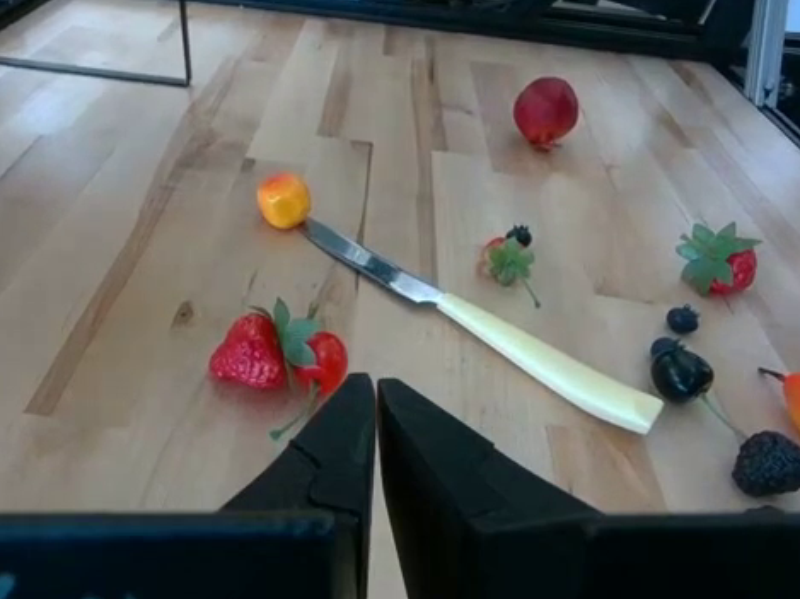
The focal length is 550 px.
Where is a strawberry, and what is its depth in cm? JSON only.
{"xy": [249, 355], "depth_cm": 22.9}
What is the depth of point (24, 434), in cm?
21.8
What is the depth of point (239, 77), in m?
0.48
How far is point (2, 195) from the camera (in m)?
0.33
